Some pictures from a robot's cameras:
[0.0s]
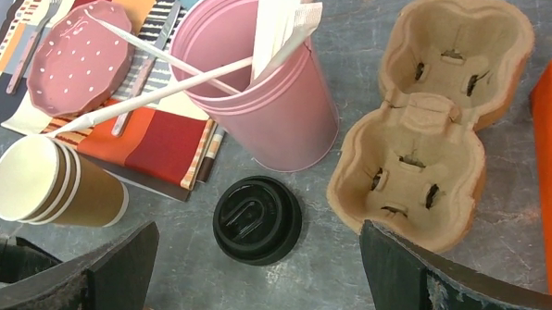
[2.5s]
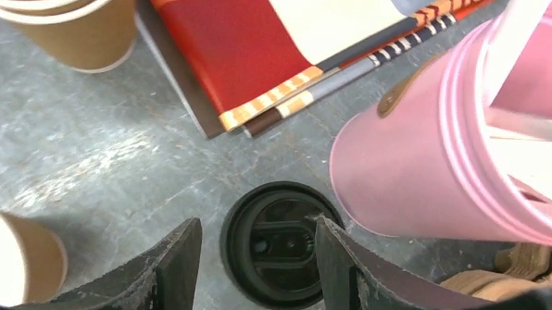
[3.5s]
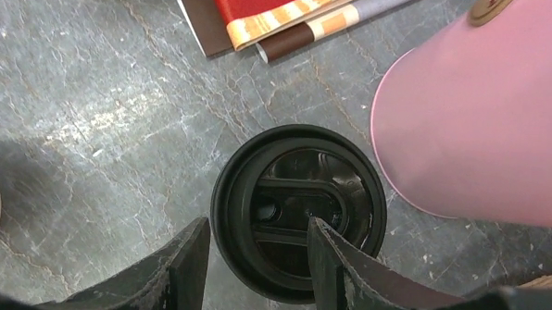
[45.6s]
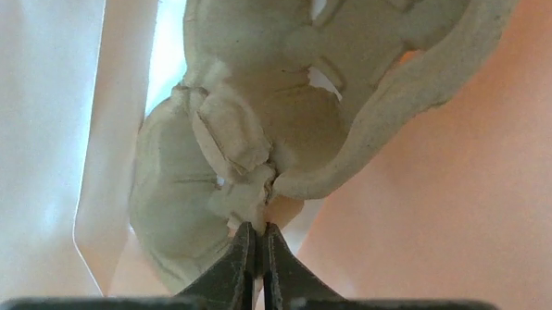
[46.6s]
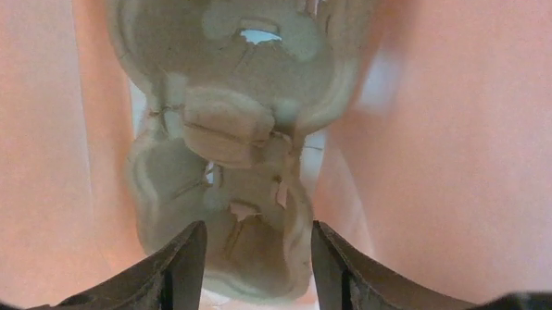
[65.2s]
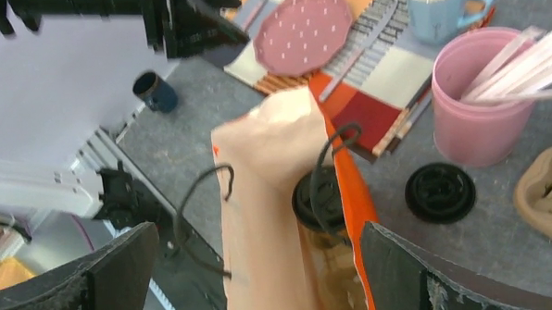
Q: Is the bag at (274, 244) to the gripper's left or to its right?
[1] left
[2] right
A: [2]
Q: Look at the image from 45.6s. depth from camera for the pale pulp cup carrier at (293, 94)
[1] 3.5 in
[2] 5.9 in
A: [2]
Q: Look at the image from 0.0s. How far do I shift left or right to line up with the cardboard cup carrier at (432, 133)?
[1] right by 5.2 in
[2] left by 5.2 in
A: [1]
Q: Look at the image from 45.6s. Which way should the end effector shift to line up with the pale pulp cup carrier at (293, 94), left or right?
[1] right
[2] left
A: [1]
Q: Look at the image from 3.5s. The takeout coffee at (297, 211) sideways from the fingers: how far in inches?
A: Right by 0.7 in.
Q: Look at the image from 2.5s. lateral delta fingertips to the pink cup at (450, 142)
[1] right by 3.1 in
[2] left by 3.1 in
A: [1]
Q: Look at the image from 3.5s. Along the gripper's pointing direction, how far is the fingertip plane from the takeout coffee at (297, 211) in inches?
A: 0.7 in.
